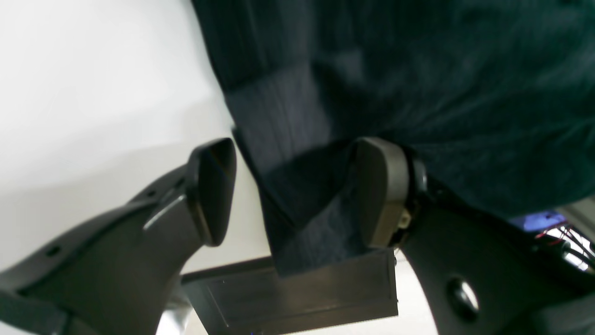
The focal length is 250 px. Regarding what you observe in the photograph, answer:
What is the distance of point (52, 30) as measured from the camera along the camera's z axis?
98 millimetres

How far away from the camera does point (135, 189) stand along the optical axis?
131mm

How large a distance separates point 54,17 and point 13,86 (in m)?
0.039

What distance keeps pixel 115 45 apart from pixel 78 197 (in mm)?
84

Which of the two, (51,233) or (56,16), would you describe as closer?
(56,16)

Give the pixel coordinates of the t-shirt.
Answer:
(418,70)

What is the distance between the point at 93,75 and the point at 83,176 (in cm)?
5.4

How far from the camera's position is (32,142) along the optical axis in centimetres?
11.8

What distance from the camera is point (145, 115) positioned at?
11.3 centimetres

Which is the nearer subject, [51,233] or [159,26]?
[159,26]

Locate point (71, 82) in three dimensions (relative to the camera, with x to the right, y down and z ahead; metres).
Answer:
(-0.099, -0.038, 0.106)

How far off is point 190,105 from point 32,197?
0.107 m

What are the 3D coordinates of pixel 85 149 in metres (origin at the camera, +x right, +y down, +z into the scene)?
(-0.105, -0.010, 0.120)

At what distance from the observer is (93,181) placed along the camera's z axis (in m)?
0.129

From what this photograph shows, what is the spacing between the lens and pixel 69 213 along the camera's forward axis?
0.138 metres

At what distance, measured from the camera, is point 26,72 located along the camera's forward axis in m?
0.105

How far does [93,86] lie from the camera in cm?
10.7
